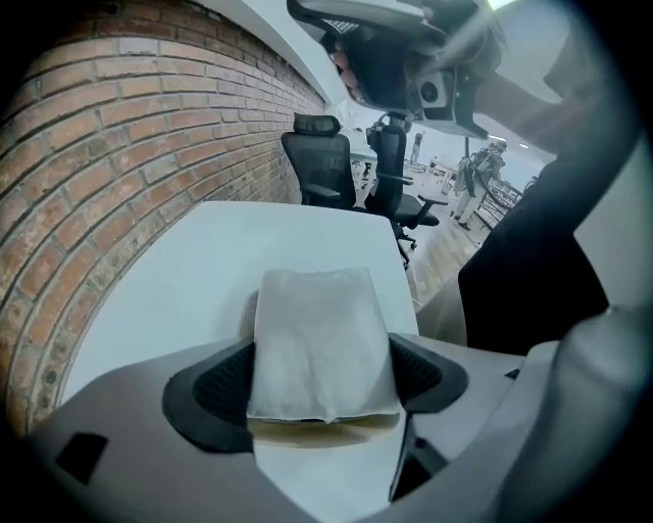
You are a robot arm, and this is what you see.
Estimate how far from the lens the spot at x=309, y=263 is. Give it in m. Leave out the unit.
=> 0.264
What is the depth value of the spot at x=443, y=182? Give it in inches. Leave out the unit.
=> 126.5
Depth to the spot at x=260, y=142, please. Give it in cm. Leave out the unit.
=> 67.5
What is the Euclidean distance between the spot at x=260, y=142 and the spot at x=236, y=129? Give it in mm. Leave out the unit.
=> 222
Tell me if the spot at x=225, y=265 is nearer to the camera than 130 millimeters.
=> No.
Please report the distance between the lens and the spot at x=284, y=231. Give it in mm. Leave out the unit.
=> 323
